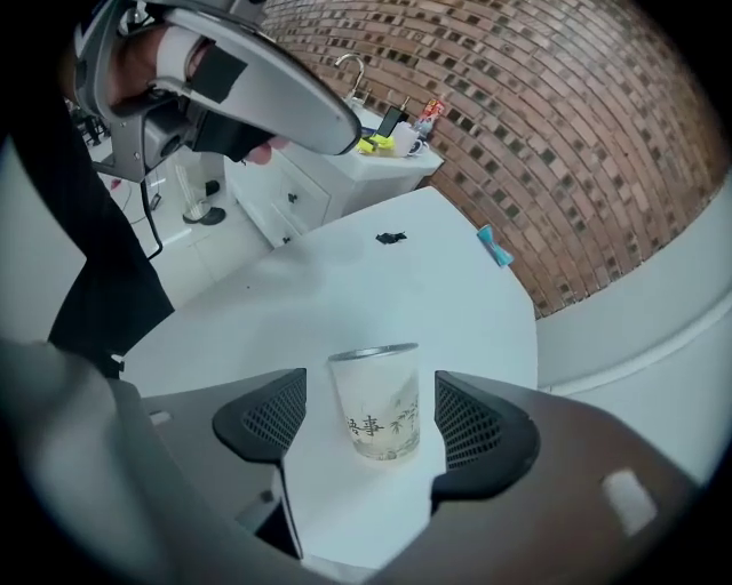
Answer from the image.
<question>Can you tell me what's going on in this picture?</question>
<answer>A gripper's two open jaws are positioned around a paper cup on a white table, with another gripper device held by a person at the upper left and a brick-patterned wall behind.</answer>
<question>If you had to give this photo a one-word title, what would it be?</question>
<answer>Grasping</answer>
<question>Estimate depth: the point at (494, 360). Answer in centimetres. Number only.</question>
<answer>26</answer>
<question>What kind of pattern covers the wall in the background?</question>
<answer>Brick pattern</answer>
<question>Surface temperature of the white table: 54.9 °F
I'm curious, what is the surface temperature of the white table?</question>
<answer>The white table's surface temperature is 54.9 °F.</answer>
